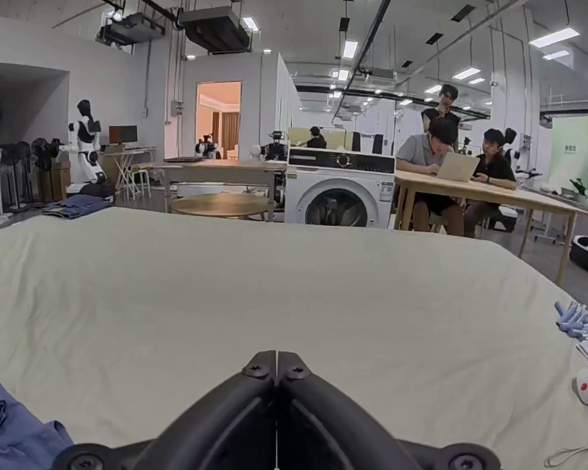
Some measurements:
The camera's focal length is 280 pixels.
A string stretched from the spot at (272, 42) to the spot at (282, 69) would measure 2.86 metres.
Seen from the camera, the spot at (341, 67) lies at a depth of 7.88 metres.
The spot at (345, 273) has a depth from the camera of 0.64 metres.
